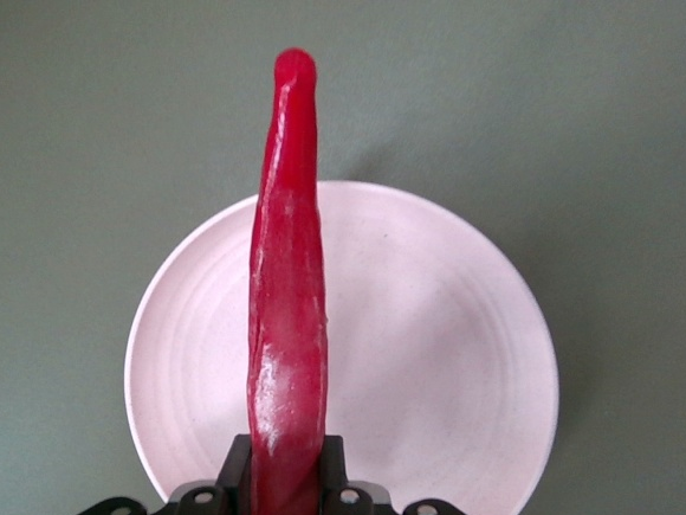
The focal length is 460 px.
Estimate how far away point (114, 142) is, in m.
0.22
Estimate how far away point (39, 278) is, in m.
0.24
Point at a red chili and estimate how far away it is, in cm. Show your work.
Location: (286, 385)
Endpoints: (250, 307), (324, 309)
Size in the image = sqrt((324 - 250)^2 + (309 - 307)^2) = 74 px
Physical size ≈ 2.1 cm
Depth = focal length * physical size / size in the image = 460 * 2.1 / 74 = 13.1 cm
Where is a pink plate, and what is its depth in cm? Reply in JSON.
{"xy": [445, 393], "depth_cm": 22.0}
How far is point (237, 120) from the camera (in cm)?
21.6
